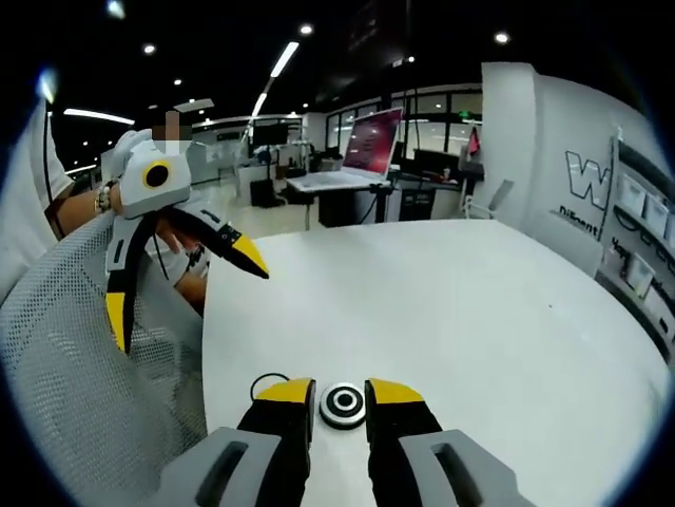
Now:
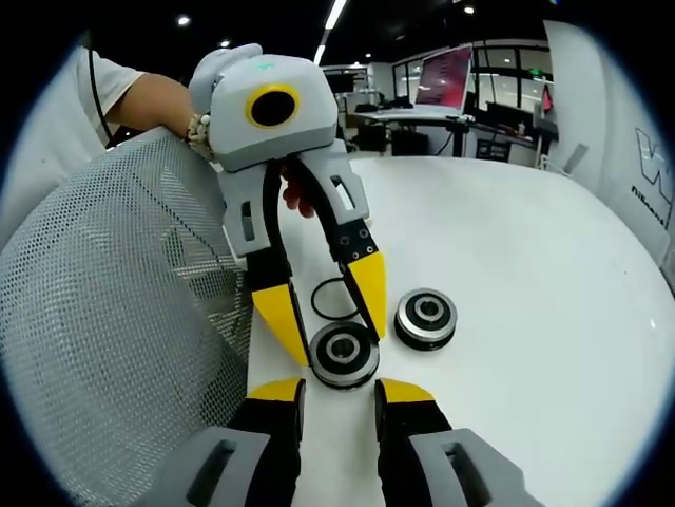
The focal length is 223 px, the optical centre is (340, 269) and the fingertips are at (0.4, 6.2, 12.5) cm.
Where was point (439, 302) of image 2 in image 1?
[353, 394]
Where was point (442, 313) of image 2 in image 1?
[356, 402]
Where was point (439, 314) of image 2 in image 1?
[354, 403]
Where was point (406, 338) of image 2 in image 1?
[330, 423]
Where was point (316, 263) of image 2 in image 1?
[253, 349]
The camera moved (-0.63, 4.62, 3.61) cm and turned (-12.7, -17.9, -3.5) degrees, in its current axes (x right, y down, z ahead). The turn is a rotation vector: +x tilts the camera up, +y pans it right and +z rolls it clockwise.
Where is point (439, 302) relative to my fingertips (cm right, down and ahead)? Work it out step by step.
Same point in image 1: (353, 394)
Lens distortion: too large to triangulate
Depth by eye ≈ 14.0 cm
Right of the camera ≈ 6.7 cm
Down from the camera ≈ 2.2 cm
Offset = (right, down, depth) - fingertips = (6.7, 2.2, 14.0) - (0.4, 6.2, 12.5) = (6.3, -4.0, 1.5) cm
Between the fingers? no
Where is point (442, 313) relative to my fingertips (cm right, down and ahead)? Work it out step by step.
Same point in image 1: (356, 402)
Lens distortion: too large to triangulate
Depth by eye ≈ 13.3 cm
Right of the camera ≈ 6.6 cm
Down from the camera ≈ 2.8 cm
Offset = (right, down, depth) - fingertips = (6.6, 2.8, 13.3) - (0.4, 6.2, 12.5) = (6.2, -3.4, 0.8) cm
Between the fingers? no
